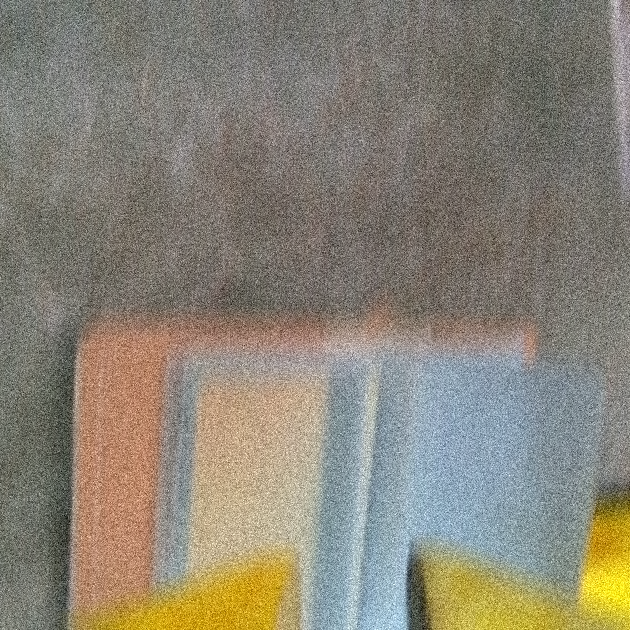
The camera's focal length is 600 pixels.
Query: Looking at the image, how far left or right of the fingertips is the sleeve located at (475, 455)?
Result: From here, 0.028 m right.
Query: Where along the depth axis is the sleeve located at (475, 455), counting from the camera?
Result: The depth is 0.138 m.
